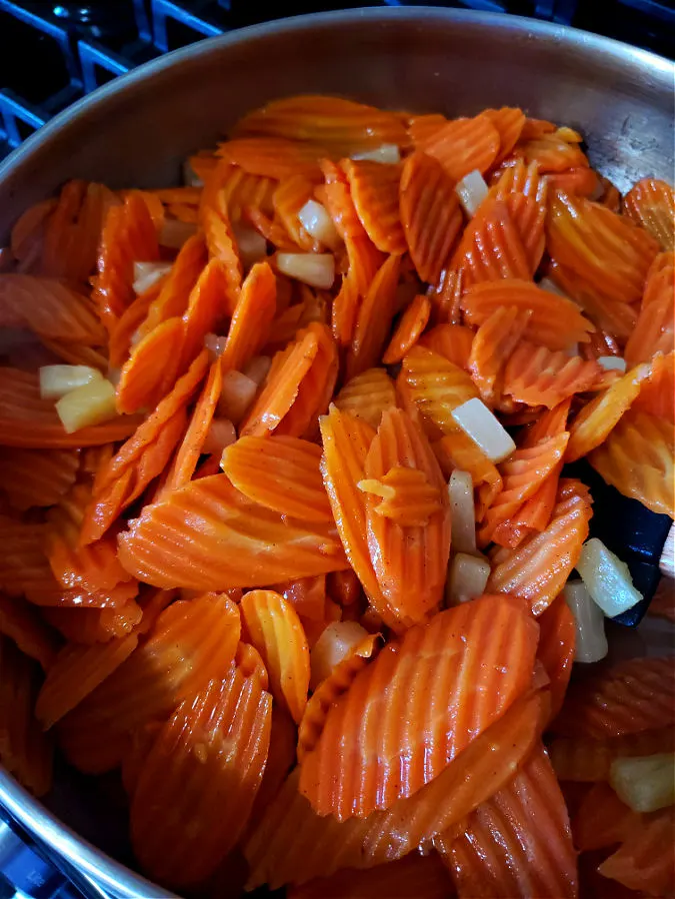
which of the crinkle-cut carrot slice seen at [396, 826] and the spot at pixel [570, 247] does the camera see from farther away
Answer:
the spot at pixel [570, 247]
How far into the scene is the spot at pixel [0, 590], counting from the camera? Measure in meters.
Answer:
0.271 meters
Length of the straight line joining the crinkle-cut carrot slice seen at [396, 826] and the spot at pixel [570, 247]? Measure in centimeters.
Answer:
16.5 centimeters
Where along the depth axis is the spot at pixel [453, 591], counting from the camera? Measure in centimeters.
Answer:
28.4 centimeters
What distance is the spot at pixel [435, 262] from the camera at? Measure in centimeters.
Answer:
32.3 centimeters
